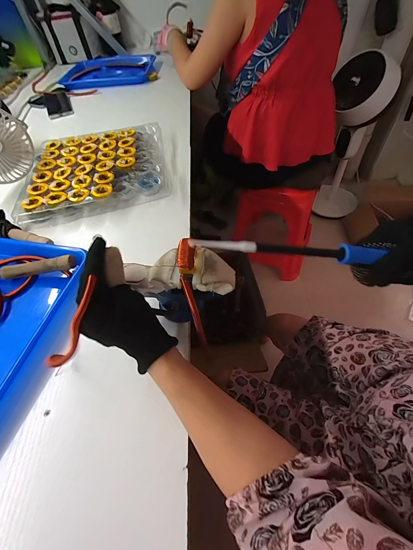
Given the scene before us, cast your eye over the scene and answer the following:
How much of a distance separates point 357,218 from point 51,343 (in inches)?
61.15

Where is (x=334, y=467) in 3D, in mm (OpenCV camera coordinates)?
(117, 176, 241)

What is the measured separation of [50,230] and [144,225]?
18.3cm

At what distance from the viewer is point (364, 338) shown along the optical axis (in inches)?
21.99

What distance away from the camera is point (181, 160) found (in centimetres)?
61.1

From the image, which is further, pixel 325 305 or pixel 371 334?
pixel 325 305

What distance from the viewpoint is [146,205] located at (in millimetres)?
534

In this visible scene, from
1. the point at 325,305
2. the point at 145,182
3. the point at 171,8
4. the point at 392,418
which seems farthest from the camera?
the point at 325,305

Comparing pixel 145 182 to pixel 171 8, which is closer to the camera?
pixel 145 182

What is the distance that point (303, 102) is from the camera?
32.81 inches

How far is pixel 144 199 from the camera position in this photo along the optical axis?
20.93 inches

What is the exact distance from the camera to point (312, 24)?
0.71 meters

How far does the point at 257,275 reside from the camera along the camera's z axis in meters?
1.30

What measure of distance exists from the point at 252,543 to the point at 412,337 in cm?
121.1

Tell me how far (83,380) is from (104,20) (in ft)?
4.57

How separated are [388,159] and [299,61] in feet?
3.74

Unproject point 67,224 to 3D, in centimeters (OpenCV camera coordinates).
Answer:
(-27.8, -10.0, 52.4)

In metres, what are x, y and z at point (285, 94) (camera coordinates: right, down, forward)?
(0.238, -0.543, 0.790)

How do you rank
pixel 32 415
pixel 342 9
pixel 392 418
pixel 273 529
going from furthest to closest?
1. pixel 342 9
2. pixel 392 418
3. pixel 32 415
4. pixel 273 529

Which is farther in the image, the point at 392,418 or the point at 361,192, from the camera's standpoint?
the point at 361,192

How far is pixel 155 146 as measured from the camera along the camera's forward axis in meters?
0.61

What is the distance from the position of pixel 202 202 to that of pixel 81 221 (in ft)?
3.61

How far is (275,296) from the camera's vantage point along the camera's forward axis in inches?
51.44
